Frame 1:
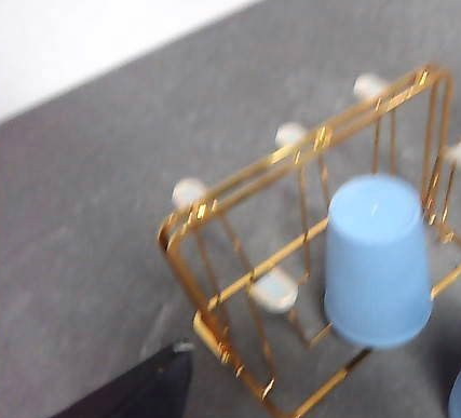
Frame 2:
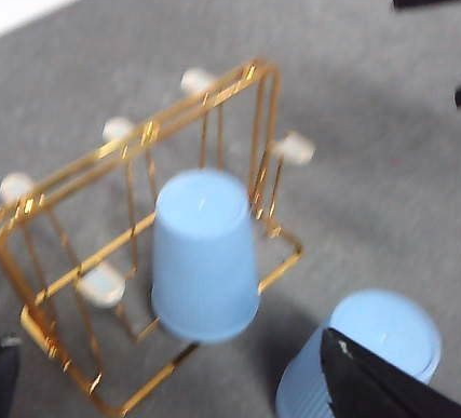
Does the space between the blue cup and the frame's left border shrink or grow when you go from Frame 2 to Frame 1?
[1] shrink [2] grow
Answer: 2
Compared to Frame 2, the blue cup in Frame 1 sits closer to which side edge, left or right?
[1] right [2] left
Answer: 1
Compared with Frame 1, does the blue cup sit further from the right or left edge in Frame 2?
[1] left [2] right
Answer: 2
